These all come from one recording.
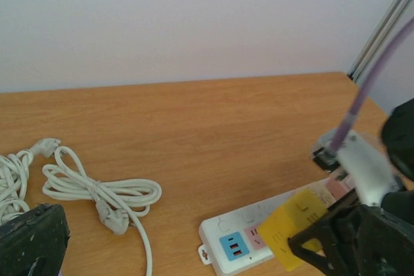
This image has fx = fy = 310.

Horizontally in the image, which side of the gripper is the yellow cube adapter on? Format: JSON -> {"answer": "right"}
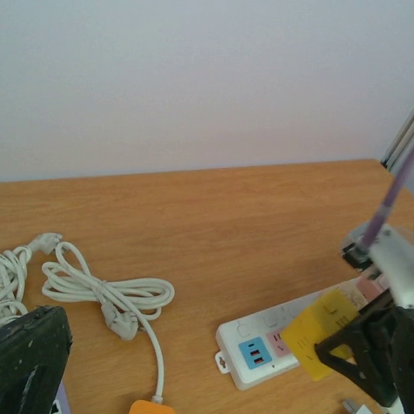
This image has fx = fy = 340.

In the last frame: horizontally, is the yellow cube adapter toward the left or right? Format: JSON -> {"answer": "right"}
